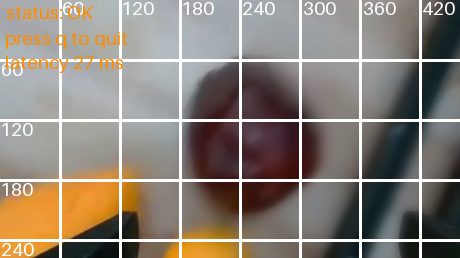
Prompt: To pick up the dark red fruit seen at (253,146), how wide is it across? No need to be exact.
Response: That'd be about 3 inches.

